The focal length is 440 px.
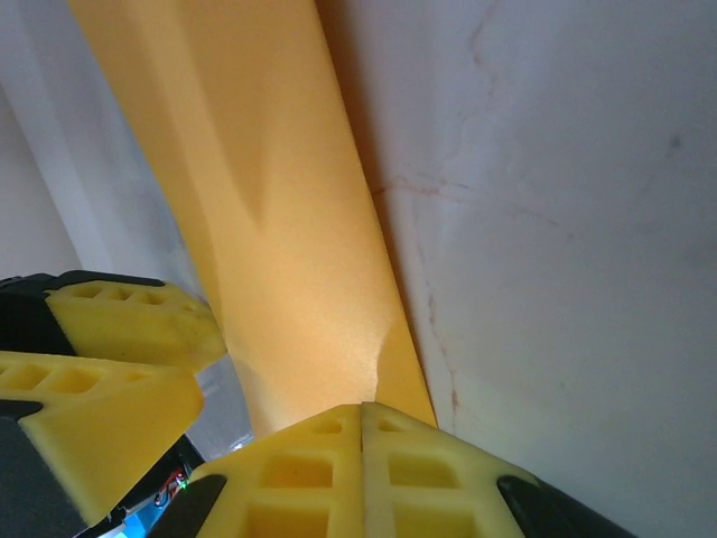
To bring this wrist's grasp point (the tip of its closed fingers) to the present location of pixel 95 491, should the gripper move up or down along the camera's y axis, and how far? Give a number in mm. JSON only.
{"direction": "down", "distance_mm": 22}

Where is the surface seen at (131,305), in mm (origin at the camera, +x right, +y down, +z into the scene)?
(-80, 13, 155)

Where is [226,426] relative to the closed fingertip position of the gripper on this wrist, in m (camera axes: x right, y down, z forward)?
(-0.071, 0.051, 0.141)

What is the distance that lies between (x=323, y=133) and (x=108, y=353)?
133 mm

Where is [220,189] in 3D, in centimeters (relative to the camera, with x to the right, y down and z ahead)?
(-3.3, -1.9, 10.8)

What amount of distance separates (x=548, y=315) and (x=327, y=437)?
0.141 ft

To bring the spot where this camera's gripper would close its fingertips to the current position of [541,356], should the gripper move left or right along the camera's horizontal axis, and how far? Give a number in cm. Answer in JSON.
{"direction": "right", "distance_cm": 2.1}

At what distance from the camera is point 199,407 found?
0.129m

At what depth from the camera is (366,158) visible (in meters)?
0.065

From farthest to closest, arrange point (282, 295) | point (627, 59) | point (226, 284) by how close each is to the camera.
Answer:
point (226, 284)
point (282, 295)
point (627, 59)

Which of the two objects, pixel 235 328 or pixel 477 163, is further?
pixel 235 328

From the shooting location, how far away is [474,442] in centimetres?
7.1

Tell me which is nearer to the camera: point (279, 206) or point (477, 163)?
point (477, 163)

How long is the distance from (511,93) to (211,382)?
0.210 meters

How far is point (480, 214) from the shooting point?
5.3cm

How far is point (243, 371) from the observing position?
153 mm

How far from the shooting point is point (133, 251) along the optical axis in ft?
0.814

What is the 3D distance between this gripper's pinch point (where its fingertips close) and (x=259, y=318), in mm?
44

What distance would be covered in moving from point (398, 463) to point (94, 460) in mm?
82

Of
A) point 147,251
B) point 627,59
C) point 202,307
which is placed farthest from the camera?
point 147,251

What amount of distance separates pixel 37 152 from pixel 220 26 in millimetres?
550

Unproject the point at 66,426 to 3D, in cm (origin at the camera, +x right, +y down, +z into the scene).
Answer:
(-6.8, 3.7, 10.2)

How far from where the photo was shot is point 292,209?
8.5cm

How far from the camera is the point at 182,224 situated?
0.144 meters

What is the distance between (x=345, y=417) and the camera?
0.270 feet

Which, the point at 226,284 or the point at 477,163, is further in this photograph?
the point at 226,284
